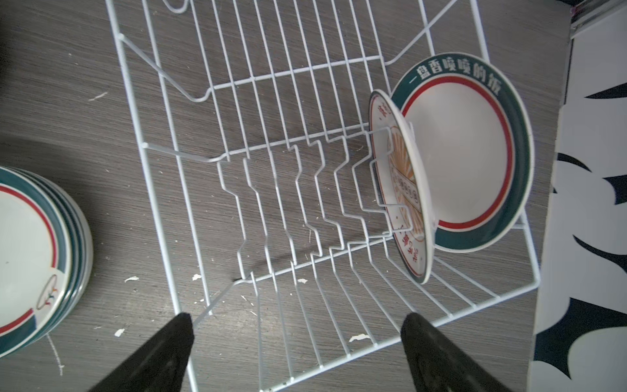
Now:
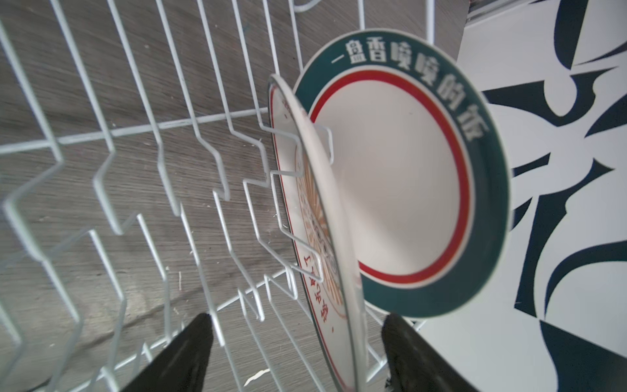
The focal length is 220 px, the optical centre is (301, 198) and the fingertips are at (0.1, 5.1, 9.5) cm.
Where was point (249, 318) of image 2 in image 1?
[356, 271]
